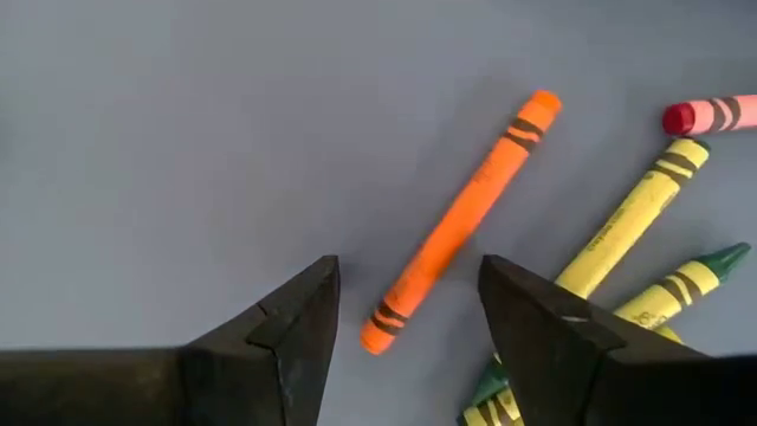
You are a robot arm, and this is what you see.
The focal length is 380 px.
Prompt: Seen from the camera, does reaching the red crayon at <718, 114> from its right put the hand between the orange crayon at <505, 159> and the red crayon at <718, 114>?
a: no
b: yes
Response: a

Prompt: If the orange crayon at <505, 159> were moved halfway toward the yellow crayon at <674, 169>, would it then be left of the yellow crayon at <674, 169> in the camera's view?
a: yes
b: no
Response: a

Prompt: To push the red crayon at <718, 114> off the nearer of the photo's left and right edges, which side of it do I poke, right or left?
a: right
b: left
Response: b

